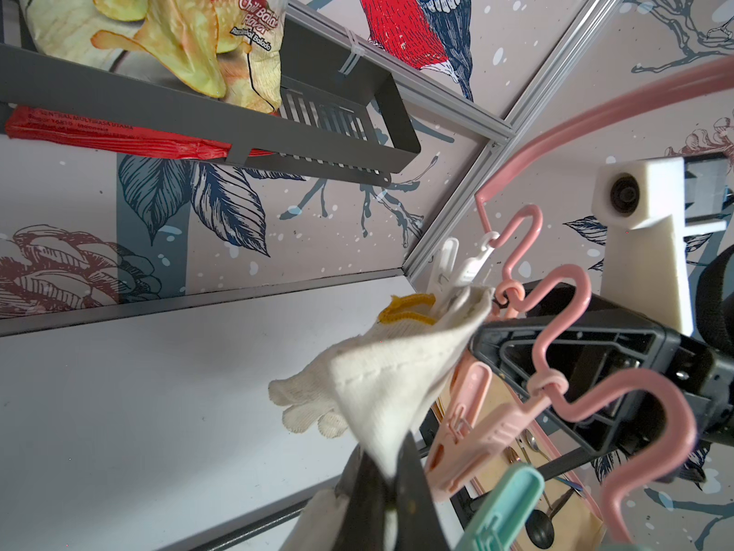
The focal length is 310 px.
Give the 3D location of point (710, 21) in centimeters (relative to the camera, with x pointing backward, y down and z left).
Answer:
(-43.5, -36.4, -52.7)

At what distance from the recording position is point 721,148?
1.450 feet

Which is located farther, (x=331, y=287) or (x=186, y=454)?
(x=331, y=287)

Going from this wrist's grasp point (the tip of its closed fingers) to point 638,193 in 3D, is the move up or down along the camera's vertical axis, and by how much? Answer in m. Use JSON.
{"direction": "up", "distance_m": 0.087}

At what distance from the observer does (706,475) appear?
1.627 feet

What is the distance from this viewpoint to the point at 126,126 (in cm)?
20.6

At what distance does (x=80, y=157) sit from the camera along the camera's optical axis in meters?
0.359

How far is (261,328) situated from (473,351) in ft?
1.545

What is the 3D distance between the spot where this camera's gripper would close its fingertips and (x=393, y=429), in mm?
31

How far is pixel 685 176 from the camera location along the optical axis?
135 mm

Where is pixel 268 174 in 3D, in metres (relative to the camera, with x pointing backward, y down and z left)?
(-0.499, -0.151, 0.155)

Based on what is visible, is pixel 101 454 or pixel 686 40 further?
pixel 686 40

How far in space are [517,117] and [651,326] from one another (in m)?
0.643

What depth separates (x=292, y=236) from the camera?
0.618m

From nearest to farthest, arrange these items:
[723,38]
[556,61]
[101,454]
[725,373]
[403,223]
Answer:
[725,373]
[101,454]
[723,38]
[556,61]
[403,223]

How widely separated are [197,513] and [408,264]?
0.693 metres

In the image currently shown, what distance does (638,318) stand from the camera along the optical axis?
0.140 m

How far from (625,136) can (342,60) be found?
0.525 metres

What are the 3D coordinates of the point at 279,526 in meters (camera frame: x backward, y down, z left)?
(-0.388, 0.285, 0.105)

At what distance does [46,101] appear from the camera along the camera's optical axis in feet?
0.570

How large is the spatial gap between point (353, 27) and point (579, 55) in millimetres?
462

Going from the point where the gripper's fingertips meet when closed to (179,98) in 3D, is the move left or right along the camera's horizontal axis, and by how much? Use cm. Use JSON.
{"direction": "left", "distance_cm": 12.3}

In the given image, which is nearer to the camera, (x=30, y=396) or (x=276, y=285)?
(x=30, y=396)

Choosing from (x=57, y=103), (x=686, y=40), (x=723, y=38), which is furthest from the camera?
(x=686, y=40)

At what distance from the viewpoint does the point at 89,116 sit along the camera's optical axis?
19.0cm

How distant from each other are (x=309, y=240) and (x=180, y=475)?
409mm

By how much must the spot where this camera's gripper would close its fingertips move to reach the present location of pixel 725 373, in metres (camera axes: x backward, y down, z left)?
(-0.028, -0.009, -0.147)
